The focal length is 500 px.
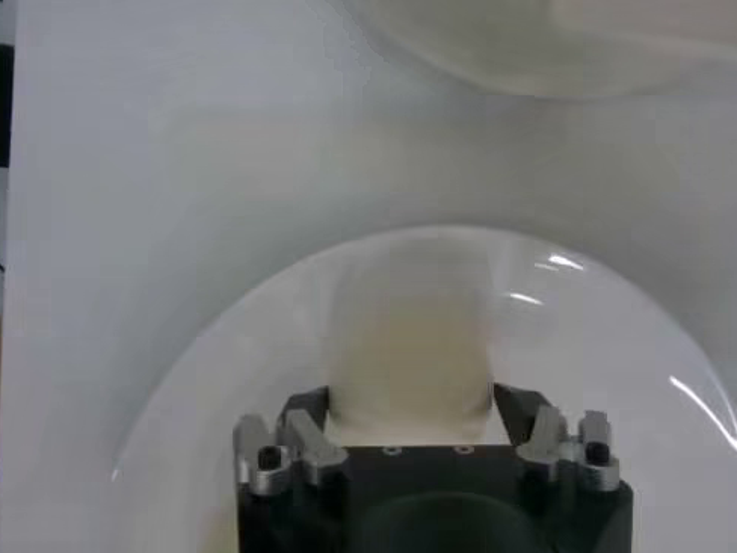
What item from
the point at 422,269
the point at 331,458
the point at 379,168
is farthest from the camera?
the point at 379,168

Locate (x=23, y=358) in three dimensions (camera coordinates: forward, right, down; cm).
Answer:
(24.1, -16.3, 3.9)

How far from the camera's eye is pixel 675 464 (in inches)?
9.38

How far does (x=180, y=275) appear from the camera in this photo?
0.810 feet

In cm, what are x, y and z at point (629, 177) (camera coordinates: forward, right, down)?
(26.0, 14.0, -5.3)

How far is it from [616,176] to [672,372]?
105mm

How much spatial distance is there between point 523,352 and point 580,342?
2.9cm

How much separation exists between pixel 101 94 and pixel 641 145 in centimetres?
27.8

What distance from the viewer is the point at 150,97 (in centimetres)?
25.1

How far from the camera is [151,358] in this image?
244 millimetres

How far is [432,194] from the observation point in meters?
0.255

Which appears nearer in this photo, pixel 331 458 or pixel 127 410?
pixel 331 458

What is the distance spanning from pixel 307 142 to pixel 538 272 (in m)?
0.130

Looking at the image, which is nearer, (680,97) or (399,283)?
(399,283)

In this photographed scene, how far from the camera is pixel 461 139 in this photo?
0.842ft

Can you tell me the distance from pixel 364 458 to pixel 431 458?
21 mm

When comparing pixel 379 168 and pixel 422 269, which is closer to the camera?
pixel 422 269

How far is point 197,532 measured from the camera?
0.756 feet

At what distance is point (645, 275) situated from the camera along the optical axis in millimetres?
257

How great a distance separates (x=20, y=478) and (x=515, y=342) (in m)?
0.244

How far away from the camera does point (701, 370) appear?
0.230m

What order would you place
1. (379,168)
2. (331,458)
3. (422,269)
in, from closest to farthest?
1. (331,458)
2. (422,269)
3. (379,168)

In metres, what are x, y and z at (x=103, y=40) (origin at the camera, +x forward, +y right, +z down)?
(0.252, -0.130, -0.116)
